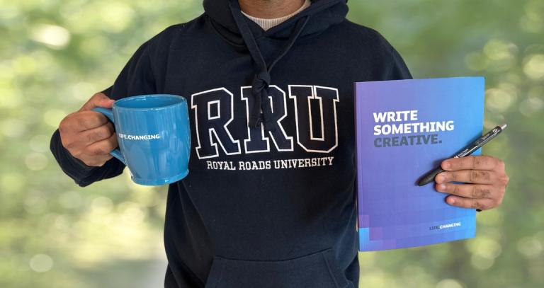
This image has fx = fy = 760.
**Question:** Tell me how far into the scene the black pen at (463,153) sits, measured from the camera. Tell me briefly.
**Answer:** Around 1028 millimeters.

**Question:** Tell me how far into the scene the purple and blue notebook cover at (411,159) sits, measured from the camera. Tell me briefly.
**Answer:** Around 1025 millimeters.

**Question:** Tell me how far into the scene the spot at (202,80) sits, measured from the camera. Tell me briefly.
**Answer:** Around 1129 millimeters.

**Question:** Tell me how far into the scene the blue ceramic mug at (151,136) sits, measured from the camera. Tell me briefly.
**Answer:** Around 944 millimeters.

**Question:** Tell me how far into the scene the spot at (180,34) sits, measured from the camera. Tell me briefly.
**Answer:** Around 1172 millimeters.

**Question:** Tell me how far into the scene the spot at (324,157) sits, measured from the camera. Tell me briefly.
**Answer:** Around 1118 millimeters.

